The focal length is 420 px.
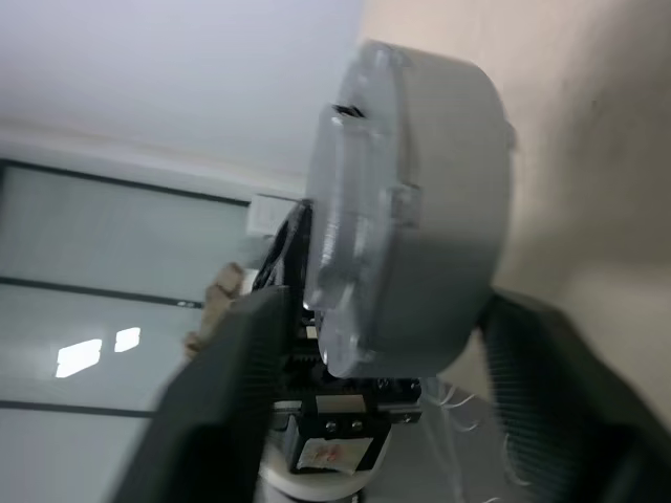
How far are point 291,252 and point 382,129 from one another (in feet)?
0.175

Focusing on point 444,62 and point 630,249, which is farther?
point 630,249

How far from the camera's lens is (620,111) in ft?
0.472

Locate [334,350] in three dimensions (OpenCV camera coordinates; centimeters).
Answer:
(0.0, 2.4, 10.3)

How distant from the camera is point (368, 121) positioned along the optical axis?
89 millimetres

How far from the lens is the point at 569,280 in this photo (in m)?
0.159

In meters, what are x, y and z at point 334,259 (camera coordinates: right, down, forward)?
(0.000, 0.001, 0.085)

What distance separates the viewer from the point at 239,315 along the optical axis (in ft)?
0.264

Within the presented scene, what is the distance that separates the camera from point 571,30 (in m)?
0.170

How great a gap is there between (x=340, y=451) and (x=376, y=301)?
119 mm

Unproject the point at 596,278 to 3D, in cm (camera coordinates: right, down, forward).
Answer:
(9.4, 0.9, 14.7)

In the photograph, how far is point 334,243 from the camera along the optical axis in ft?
0.277

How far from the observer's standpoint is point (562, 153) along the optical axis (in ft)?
0.558

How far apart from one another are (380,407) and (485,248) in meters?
0.106

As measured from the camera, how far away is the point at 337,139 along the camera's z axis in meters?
0.088

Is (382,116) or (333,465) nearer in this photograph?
(382,116)

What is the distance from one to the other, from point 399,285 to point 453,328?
1.9 cm

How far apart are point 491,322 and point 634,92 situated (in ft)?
0.366

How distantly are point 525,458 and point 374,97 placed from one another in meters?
0.078

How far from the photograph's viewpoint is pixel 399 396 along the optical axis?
0.539 ft

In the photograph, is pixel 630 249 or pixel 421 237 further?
pixel 630 249
